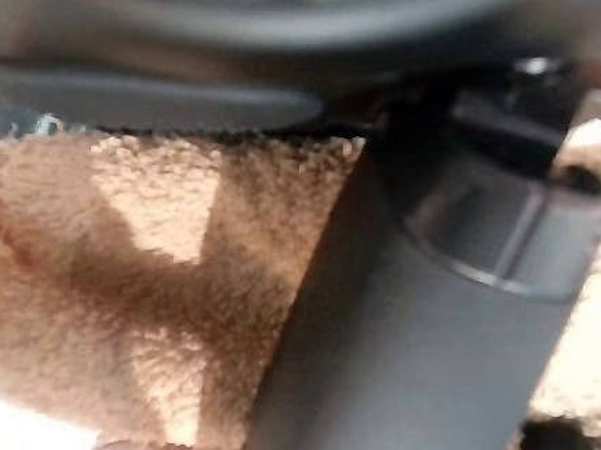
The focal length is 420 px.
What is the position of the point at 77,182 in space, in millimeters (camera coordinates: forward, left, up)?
(70, 38, 7)

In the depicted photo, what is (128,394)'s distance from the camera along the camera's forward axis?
0.227ft

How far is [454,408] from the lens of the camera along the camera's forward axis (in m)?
0.054

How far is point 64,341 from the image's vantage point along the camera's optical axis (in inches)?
2.67

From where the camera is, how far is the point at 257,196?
70 millimetres

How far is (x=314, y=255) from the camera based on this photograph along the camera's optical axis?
65 mm

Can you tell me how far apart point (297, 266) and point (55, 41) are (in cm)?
4.6

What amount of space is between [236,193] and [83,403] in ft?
0.151

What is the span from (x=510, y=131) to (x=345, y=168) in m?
0.025

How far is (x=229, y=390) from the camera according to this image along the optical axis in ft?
0.235

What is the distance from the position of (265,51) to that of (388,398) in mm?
46

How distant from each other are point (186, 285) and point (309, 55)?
4.2 centimetres

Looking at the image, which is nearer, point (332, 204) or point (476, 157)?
point (476, 157)

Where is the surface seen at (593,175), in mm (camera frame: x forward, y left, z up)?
(57, -37, 6)

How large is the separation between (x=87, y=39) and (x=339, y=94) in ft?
0.104

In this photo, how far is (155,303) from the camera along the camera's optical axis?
7.1 cm

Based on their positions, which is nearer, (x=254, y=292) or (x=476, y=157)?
(x=476, y=157)

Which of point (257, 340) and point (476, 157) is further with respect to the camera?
point (257, 340)

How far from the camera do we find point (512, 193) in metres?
0.050

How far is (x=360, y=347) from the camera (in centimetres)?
5.4

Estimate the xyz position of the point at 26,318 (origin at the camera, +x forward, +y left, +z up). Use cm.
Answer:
(6.8, 4.7, -1.6)
